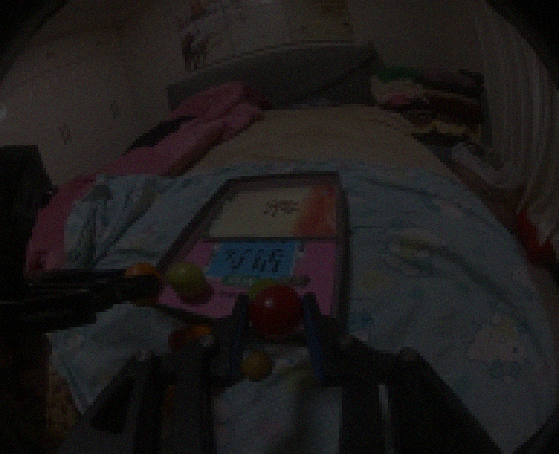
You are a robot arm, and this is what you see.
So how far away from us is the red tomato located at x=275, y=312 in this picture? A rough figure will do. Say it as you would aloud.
one hundred four millimetres
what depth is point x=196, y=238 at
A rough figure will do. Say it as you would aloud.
three hundred twenty-six millimetres
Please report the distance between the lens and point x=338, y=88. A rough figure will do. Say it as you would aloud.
one thousand four hundred forty-seven millimetres
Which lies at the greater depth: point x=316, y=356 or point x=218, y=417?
point x=218, y=417
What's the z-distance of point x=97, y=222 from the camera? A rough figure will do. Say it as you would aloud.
three hundred sixty millimetres
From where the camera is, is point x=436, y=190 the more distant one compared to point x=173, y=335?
yes
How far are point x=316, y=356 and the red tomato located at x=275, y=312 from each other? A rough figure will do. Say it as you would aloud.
thirty-six millimetres
